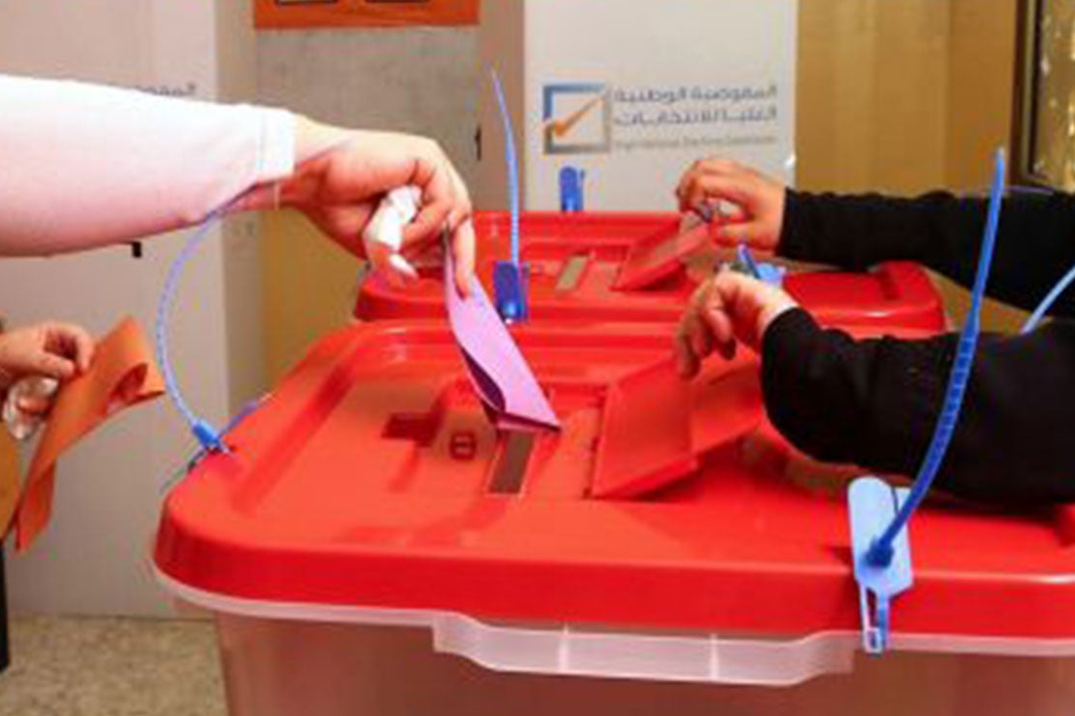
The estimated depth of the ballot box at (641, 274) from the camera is 7.0 ft.
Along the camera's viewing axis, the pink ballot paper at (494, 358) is 4.9 ft out.
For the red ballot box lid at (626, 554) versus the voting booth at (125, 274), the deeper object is the voting booth.
